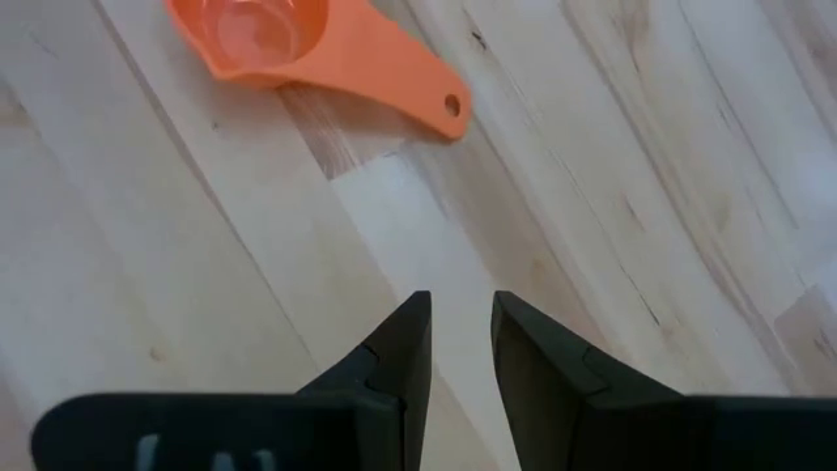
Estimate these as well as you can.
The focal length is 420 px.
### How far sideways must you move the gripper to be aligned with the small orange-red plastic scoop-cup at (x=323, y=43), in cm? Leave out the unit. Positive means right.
-5.0

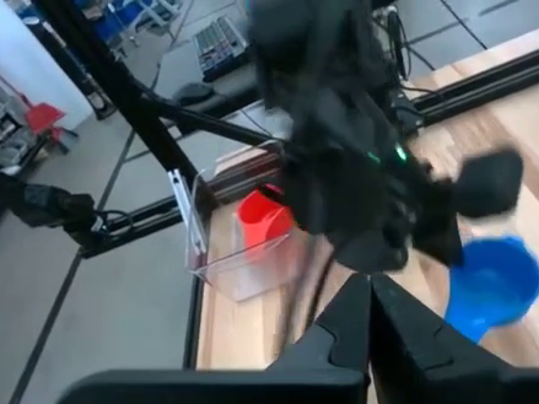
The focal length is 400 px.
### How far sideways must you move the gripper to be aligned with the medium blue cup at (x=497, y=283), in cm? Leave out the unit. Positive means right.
+14.6

